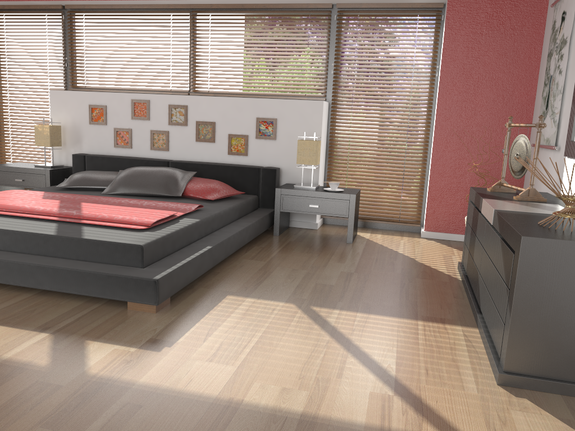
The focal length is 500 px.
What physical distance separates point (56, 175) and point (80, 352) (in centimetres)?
335

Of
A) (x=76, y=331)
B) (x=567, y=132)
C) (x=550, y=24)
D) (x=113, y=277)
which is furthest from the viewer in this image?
(x=550, y=24)

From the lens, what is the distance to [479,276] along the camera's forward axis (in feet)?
9.11

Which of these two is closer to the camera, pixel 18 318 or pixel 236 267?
pixel 18 318

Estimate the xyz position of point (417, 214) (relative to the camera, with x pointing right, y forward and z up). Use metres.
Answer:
(1.25, 4.80, 0.01)

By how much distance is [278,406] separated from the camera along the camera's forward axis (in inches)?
69.1

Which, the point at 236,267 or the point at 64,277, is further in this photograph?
the point at 236,267

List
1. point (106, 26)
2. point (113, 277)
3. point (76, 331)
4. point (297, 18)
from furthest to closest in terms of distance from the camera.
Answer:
point (106, 26)
point (297, 18)
point (113, 277)
point (76, 331)

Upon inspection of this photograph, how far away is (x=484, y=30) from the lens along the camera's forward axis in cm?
423

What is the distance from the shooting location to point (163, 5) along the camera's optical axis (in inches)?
198

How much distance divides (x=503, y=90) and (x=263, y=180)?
2241 mm

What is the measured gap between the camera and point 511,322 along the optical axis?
195 centimetres

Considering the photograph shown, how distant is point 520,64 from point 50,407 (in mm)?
4216

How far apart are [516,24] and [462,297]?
254 centimetres

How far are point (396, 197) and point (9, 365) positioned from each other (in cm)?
367

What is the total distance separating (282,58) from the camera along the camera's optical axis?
190 inches

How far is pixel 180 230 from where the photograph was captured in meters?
3.07

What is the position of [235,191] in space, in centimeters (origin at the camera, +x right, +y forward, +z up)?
(-45, 435, 21)

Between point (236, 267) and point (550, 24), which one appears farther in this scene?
point (550, 24)

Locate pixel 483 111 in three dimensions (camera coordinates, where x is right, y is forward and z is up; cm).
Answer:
(171, 434, 90)

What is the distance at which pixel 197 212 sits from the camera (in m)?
3.64

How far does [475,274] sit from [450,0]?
2.57 meters

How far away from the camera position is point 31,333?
7.31 ft
